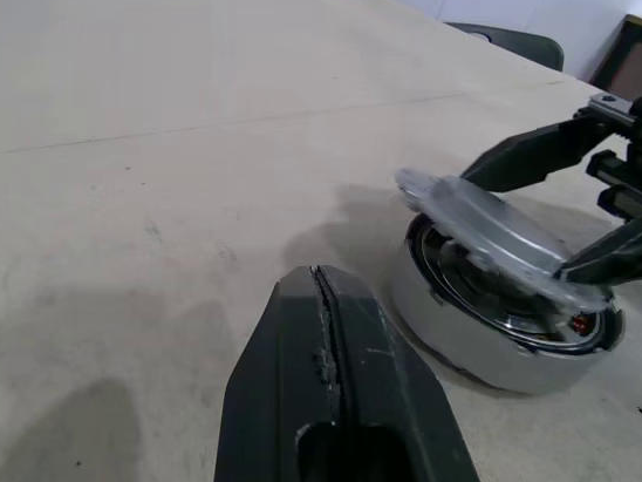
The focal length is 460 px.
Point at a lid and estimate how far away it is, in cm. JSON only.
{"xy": [497, 232], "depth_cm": 16.7}
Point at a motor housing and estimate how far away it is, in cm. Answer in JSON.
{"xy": [485, 338], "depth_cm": 16.3}
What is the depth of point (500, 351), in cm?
16.2
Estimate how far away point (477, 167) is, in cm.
22.5
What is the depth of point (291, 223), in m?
0.235
